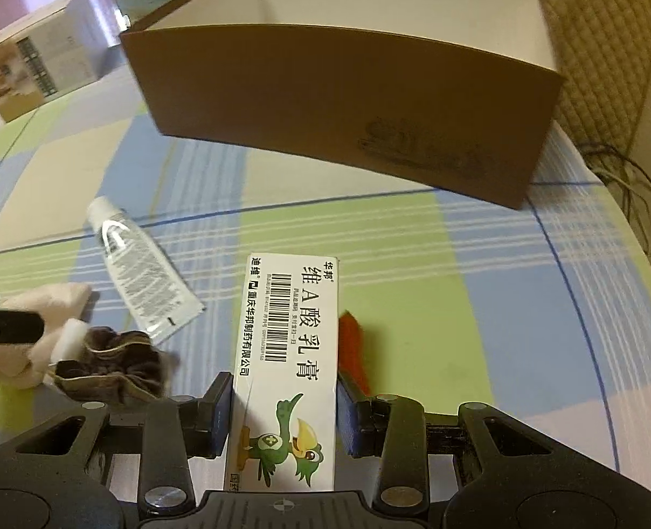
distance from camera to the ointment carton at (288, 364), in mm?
around 132 millimeters
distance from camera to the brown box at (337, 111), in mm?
around 273 millimeters
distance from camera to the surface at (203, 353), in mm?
around 232 millimeters
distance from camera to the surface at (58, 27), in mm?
around 390 millimeters
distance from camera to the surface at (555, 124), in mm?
around 338 millimeters
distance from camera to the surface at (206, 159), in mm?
around 337 millimeters
